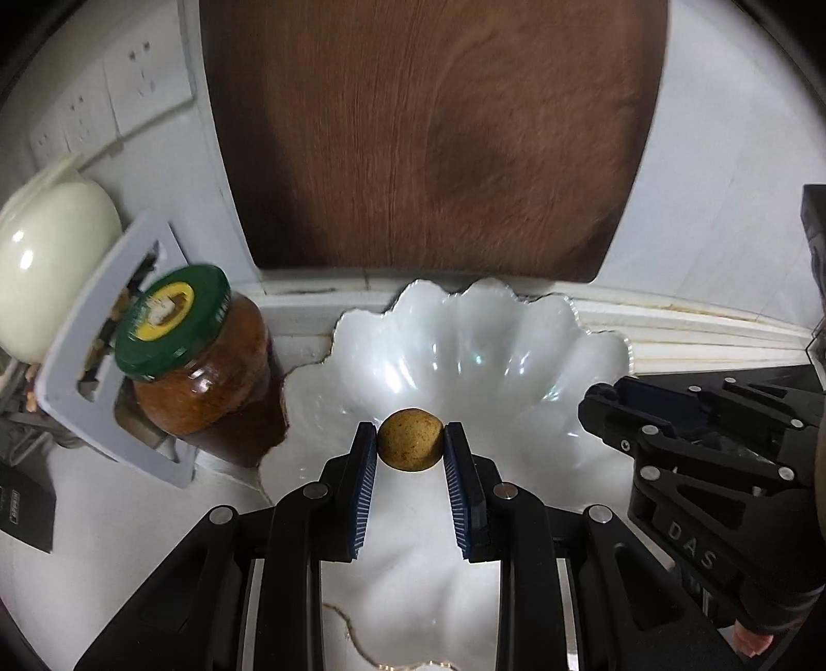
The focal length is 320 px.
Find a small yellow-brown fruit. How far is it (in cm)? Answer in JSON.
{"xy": [411, 443], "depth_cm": 11.4}
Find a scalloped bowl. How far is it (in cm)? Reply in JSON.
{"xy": [506, 366], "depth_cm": 26.9}
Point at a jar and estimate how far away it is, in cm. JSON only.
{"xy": [193, 346], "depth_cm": 12.9}
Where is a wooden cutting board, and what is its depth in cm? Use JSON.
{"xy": [477, 136], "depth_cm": 14.5}
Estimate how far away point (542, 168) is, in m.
0.155
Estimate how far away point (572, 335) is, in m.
0.244
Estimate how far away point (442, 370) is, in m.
0.264
